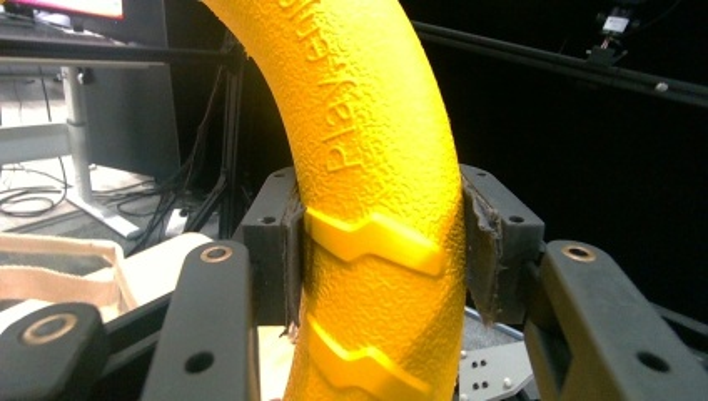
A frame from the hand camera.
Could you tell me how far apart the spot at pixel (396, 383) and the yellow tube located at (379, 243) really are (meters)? 0.033 meters.
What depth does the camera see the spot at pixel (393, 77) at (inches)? 3.2 inches.
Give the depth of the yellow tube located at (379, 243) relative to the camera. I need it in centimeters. 8.1 centimeters.
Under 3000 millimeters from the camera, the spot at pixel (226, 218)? Yes.
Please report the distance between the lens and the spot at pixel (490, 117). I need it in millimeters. 1027 millimeters.
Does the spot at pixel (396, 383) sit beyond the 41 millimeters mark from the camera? Yes.
